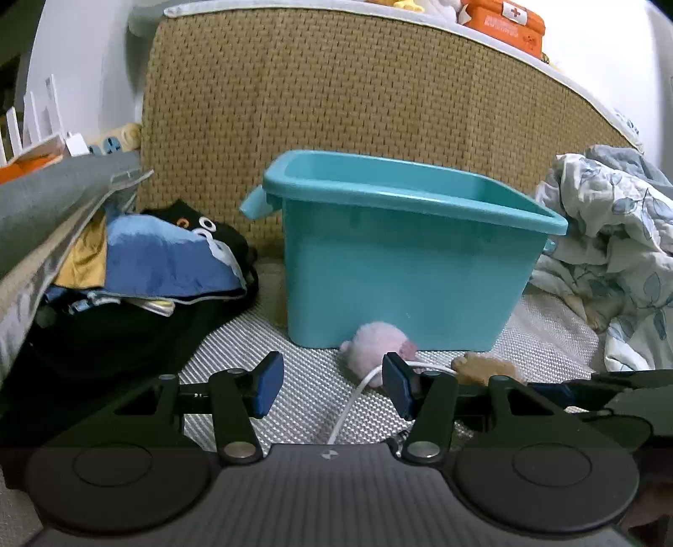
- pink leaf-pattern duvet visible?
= nope
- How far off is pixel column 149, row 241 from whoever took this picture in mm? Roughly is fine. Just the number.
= 293
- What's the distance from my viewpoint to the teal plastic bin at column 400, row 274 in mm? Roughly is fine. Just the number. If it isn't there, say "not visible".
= 244
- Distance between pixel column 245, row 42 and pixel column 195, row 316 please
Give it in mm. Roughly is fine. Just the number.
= 414
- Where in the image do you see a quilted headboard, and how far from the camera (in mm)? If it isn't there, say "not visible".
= not visible
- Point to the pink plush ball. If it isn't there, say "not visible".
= column 374, row 344
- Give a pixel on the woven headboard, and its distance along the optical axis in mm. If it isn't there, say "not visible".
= column 378, row 105, 431 mm
